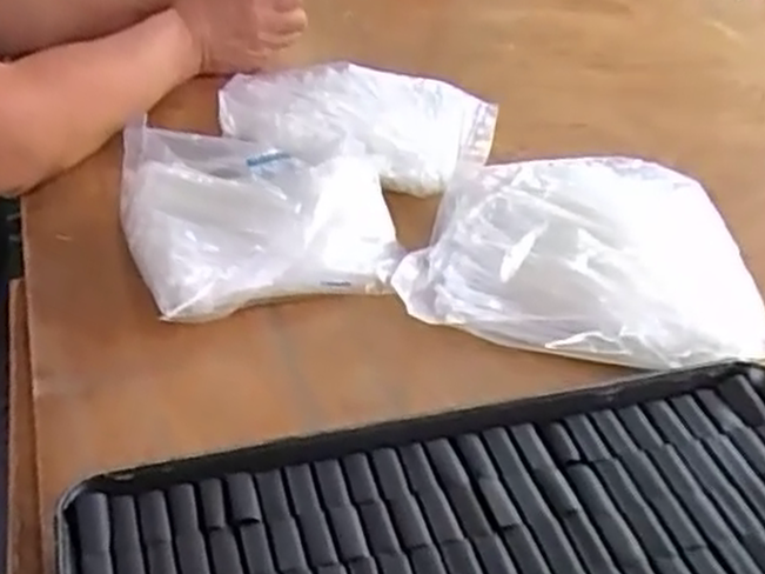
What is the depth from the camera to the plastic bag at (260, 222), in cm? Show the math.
Opposite edges: (121, 222), (393, 222)
True size across the line of sight ≈ 19.4 cm
Size in the image = 393 - 121 = 272 px
Focal length ≈ 930 px
Depth = focal length · true size / size in the image = 930 · 19.4 / 272 = 66.3 cm
